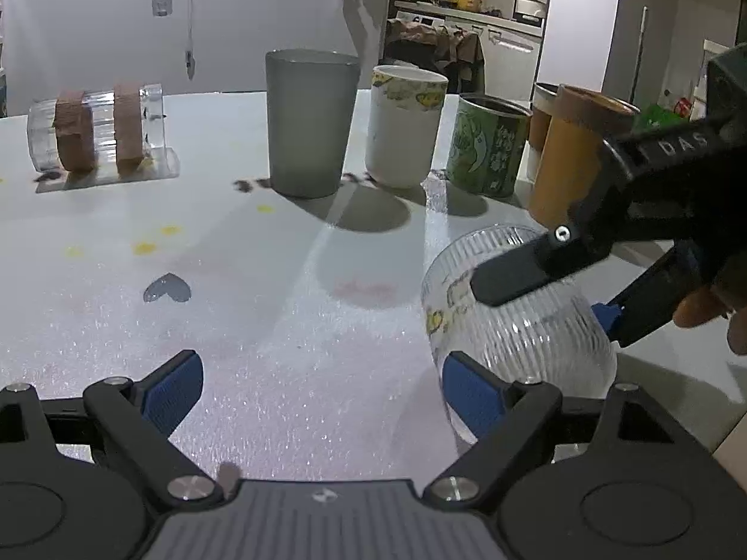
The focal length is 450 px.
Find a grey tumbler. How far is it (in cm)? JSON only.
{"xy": [312, 87], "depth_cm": 30.9}
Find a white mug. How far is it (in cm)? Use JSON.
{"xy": [406, 95], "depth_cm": 33.7}
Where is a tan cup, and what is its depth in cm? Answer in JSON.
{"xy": [582, 117], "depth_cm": 29.8}
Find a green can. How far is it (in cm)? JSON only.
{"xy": [489, 135], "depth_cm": 37.1}
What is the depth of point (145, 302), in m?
0.239
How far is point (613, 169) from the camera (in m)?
0.113
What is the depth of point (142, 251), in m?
0.282
